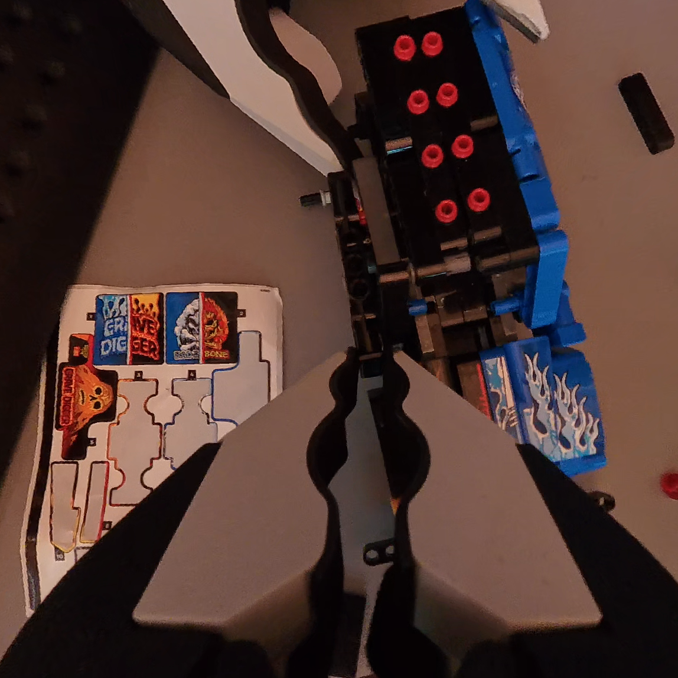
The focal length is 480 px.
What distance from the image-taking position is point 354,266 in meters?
0.157

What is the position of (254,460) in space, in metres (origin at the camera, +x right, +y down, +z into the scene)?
(-0.016, 0.024, 0.089)

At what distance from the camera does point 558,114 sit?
0.235 metres

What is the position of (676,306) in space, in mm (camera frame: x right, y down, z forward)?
(154, -14, 209)

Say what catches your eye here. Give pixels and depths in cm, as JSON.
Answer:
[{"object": "small black brick", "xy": [646, 120], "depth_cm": 22.5}, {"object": "sticker sheet", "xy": [159, 408], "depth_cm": 21.3}, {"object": "lego truck model", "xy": [442, 150], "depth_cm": 13.8}, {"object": "red stud", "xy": [674, 485], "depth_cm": 18.7}]

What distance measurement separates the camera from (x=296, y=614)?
65 mm

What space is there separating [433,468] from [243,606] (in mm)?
41

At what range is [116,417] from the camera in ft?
0.701

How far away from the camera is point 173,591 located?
0.211 feet

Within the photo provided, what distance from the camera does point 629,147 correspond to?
22.9cm

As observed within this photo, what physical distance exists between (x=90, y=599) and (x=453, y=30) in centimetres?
16.2

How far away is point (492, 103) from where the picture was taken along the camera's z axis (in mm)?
139

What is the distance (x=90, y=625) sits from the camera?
61mm
